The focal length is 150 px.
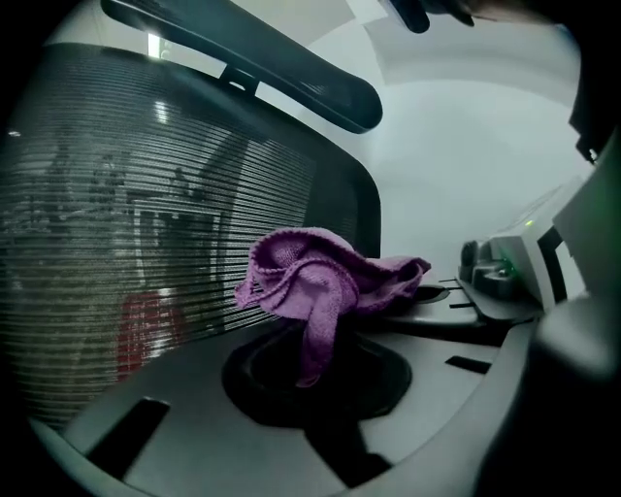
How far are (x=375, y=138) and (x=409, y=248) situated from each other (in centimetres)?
31.4

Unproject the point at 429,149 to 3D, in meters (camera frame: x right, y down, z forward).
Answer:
(0.280, -0.237, 0.248)

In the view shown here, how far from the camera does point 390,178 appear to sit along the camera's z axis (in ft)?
1.06

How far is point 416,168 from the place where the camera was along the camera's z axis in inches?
10.96

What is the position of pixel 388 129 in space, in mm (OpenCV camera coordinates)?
(211, -326, 304)

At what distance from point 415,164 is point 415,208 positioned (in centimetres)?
10.9

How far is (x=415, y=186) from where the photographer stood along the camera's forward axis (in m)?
0.29

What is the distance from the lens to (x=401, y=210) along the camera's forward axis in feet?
1.04

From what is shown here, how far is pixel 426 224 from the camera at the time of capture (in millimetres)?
285

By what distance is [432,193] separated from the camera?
26.6 centimetres

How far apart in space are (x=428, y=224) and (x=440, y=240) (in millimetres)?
45

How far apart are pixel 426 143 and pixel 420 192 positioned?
5.08 inches

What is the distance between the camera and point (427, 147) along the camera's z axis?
0.25m

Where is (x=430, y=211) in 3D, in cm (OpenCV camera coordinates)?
(27.4, -8.7, 27.6)

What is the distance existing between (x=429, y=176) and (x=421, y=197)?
0.180ft

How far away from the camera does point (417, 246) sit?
0.989 ft

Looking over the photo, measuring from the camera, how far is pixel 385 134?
312 mm
